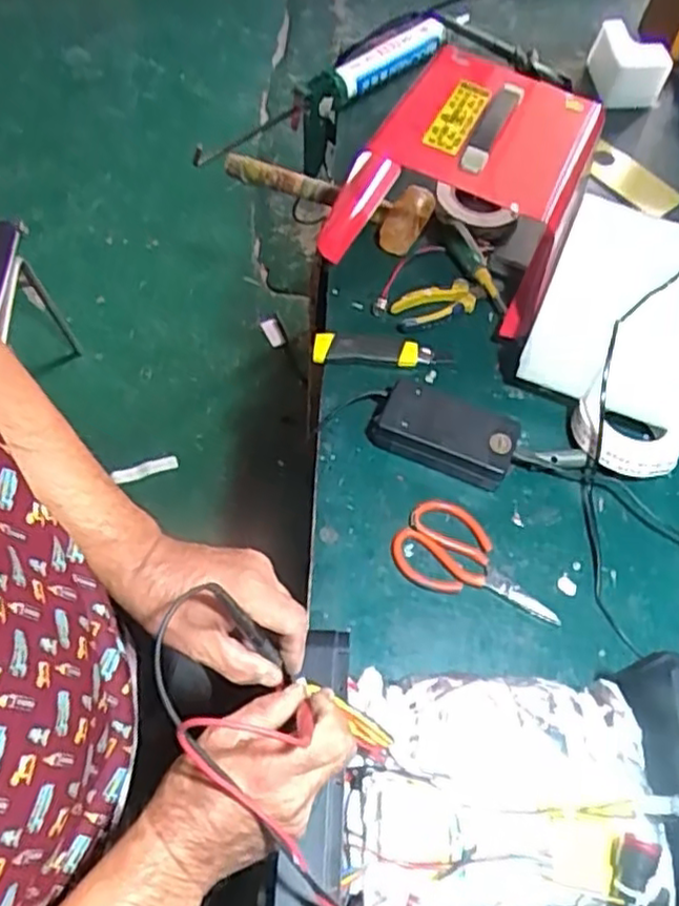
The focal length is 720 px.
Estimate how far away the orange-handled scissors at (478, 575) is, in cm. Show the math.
Edges: (396, 567), (554, 612)
Actual size across the line of sight ≈ 17.2 cm
Apparent size = √((554 − 396)² + (612 − 567)²) = 164 px
Depth = focal length × actual size ÷ apparent size = 720 × 17.2 ÷ 164 = 75.5 cm
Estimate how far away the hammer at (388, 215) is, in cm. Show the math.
Edges: (232, 153), (415, 242)
Actual size across the line of sight ≈ 26.1 cm
Apparent size = √((415 − 232)² + (242 − 153)²) = 203 px
Depth = focal length × actual size ÷ apparent size = 720 × 26.1 ÷ 203 = 92.6 cm
